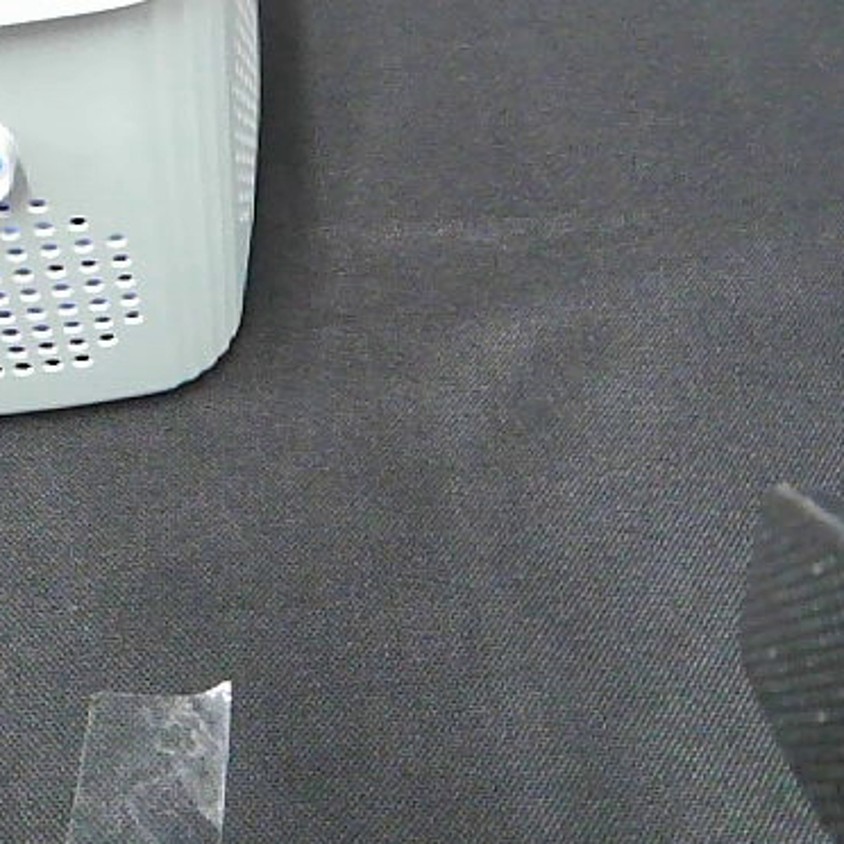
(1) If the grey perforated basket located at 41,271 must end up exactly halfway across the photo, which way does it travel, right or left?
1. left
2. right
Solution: 2
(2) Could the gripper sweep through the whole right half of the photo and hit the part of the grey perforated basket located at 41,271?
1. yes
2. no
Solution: 2
